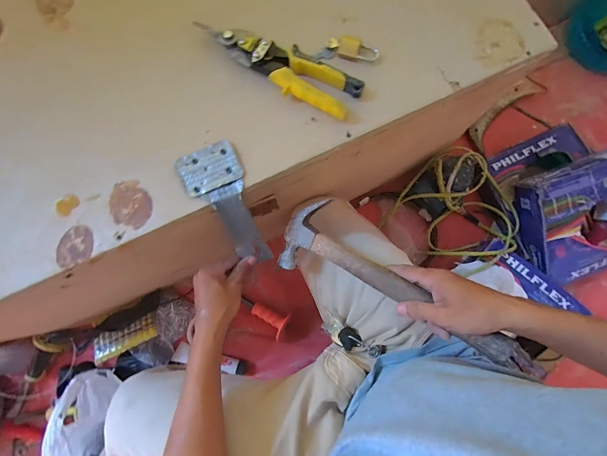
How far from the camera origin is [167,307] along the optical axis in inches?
28.03

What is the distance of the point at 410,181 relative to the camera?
73.5 centimetres

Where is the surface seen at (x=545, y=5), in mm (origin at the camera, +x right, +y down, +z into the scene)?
(767, -705, 929)

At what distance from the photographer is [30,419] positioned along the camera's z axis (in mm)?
686

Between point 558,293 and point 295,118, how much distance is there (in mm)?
711

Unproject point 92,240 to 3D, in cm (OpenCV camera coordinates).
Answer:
(-26.5, 1.6, 36.8)

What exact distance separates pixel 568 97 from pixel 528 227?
0.509m

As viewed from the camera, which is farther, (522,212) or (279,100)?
(522,212)

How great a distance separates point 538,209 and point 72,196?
2.857 ft

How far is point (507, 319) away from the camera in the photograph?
12.32 inches

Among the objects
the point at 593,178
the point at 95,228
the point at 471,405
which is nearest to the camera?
the point at 471,405

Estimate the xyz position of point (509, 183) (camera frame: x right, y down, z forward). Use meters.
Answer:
(0.524, -0.115, 0.745)

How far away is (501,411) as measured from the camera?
0.220m

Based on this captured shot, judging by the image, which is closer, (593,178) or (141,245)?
(141,245)

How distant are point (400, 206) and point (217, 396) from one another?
1.952 feet

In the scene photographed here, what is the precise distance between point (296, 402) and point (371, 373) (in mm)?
114

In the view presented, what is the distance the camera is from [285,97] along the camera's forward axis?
0.394m

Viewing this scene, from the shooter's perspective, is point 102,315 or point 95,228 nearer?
point 95,228

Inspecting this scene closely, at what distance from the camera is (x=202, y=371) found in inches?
14.14

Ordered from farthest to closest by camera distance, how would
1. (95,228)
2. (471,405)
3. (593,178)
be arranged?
(593,178) > (95,228) > (471,405)

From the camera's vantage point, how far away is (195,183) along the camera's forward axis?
0.378 meters

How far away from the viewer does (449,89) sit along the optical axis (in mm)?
400

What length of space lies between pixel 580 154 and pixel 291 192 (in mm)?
770
